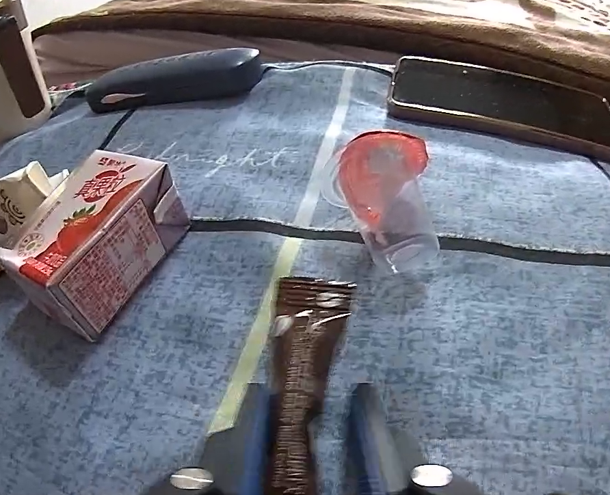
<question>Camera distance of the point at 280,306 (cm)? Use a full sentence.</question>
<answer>The point at 280,306 is at a depth of 13.8 cm.</answer>
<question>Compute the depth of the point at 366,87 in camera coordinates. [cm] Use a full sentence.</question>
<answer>The point at 366,87 has a depth from the camera of 26.3 cm.</answer>
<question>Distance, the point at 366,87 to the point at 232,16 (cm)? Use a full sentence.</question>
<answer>The 3D distance between the point at 366,87 and the point at 232,16 comes to 40.5 cm.</answer>
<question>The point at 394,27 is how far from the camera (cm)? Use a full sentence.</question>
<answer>Looking through the camera, the point at 394,27 is about 51.7 cm away.</answer>
